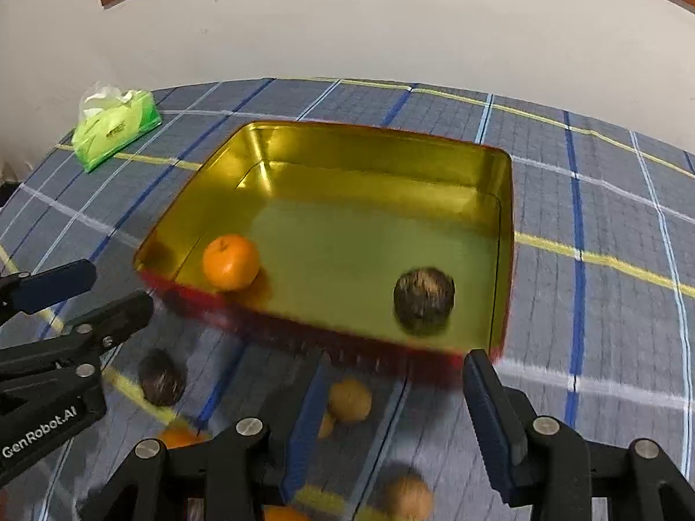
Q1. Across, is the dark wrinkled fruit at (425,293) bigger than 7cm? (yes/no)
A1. no

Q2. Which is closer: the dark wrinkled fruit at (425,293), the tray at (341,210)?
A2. the dark wrinkled fruit

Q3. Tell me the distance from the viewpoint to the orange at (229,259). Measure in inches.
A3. approximately 8.5in

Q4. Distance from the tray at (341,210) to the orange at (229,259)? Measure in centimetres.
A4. approximately 10.4cm

